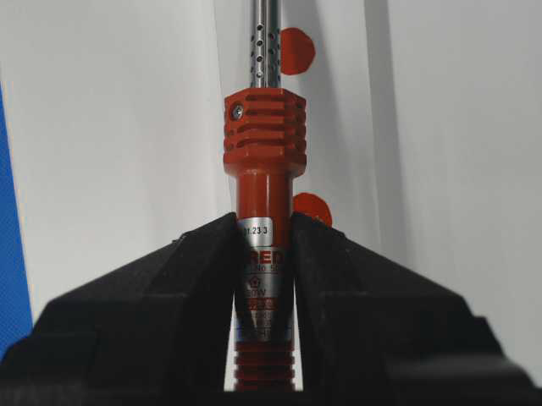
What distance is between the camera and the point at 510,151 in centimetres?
22.1

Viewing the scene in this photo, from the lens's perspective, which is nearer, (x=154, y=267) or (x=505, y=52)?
(x=154, y=267)

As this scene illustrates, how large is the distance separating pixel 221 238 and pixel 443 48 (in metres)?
0.141

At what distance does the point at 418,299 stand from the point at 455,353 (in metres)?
0.011

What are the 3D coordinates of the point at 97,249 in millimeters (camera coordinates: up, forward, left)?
(-16, 221, 68)

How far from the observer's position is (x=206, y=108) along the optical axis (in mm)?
218

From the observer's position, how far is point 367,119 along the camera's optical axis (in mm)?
205

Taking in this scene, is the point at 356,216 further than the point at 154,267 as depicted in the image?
Yes

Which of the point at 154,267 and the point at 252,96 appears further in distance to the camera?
the point at 252,96

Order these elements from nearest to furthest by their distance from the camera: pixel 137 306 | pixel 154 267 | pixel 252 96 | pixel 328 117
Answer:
pixel 137 306, pixel 154 267, pixel 252 96, pixel 328 117

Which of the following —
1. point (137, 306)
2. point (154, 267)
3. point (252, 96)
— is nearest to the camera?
point (137, 306)

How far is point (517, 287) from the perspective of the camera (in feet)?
0.734

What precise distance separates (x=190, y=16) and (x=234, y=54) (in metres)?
0.031

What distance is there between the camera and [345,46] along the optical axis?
201 mm

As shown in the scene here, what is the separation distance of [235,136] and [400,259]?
9.9cm

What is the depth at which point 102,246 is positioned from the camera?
0.220m

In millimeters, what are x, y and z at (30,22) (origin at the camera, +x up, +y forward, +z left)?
(74, 215, 93)

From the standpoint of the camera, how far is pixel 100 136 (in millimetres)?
218

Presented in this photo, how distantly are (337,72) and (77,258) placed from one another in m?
0.125

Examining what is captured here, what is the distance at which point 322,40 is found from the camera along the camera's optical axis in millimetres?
198

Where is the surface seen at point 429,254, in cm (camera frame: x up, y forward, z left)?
(-1.8, 22.2, -6.5)

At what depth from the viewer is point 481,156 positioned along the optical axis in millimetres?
221

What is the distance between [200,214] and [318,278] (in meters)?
0.129
